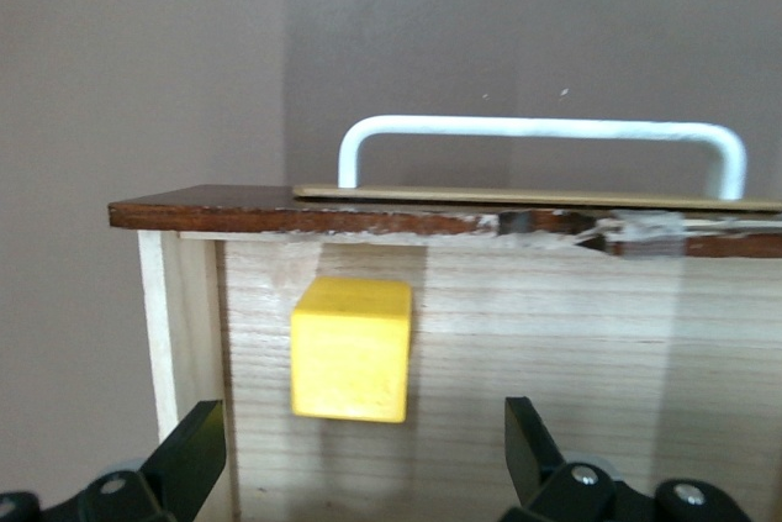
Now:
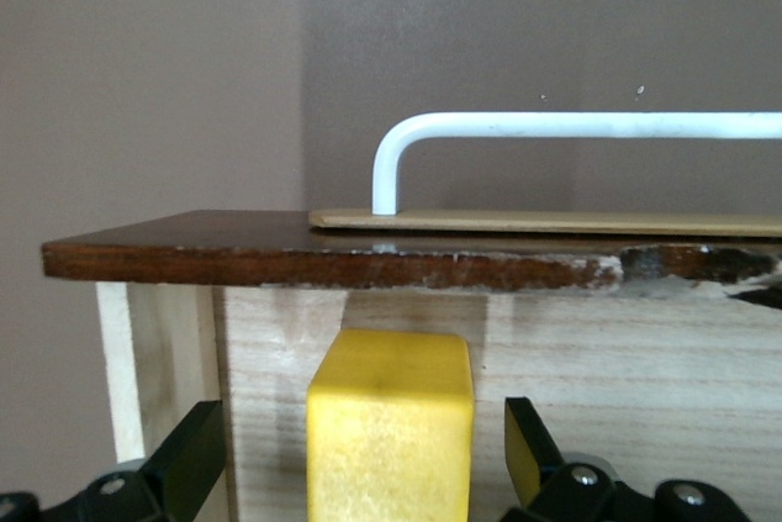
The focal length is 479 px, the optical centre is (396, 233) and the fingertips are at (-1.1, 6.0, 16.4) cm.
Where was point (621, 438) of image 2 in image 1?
[525, 359]
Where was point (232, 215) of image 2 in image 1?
[232, 188]
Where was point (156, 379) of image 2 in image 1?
[179, 307]
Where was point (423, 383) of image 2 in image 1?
[375, 308]
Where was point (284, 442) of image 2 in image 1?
[271, 366]
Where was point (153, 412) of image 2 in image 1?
[177, 331]
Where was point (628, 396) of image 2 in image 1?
[531, 327]
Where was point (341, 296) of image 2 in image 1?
[316, 251]
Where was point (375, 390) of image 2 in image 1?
[339, 312]
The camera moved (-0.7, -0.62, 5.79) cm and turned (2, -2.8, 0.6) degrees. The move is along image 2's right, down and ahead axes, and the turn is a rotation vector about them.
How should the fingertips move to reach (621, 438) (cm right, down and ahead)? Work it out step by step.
In image 1: (525, 359)
Lens distortion: small
Corrected for the turn = (525, 359) rotated by (-2, 2.8, -0.6) degrees = (553, 378)
Disparity in x = 553 - 621 = -68 px
Pixels from centre = 553 - 396 = 157 px
Depth = (focal length * move right - pixels from centre * move ahead) / disparity = (479 * (-0.7) - 157 * 5.79) / (-68) = (-335.3 - 909.03) / (-68) = -1244.33 / (-68) = 18.3 cm
Right of the camera = (x - centre x) * depth / focal length = (621 - 396) * 18.3 / 479 = 8.6 cm
Down from the camera = (y - centre y) * depth / focal length = (438 - 233) * 18.3 / 479 = 7.8 cm
From the fingertips = (right, down, depth) - fingertips = (8.6, 7.8, 18.3) - (-1.1, 6.0, 16.4) = (9.7, 1.8, 1.9) cm
Would the fingertips close on that exact spot? no
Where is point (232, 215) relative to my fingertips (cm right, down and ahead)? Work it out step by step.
In image 1: (232, 188)
Lens distortion: small
Corrected for the turn = (232, 188) rotated by (-2, 2.8, -0.6) degrees = (258, 207)
Disparity in x = 258 - 232 = 26 px
Pixels from centre = 258 - 396 = -138 px
Depth = (focal length * move right - pixels from centre * move ahead) / disparity = (479 * (-0.7) - (-138) * 5.79) / 26 = (-335.3 - (-799.02)) / 26 = 463.72 / 26 = 17.8 cm
Right of the camera = (x - centre x) * depth / focal length = (232 - 396) * 17.8 / 479 = -6.1 cm
Down from the camera = (y - centre y) * depth / focal length = (215 - 233) * 17.8 / 479 = -0.7 cm
From the fingertips = (right, down, depth) - fingertips = (-6.1, -0.7, 17.8) - (-1.1, 6.0, 16.4) = (-5.0, -6.7, 1.4) cm
Would the fingertips close on that exact spot? no
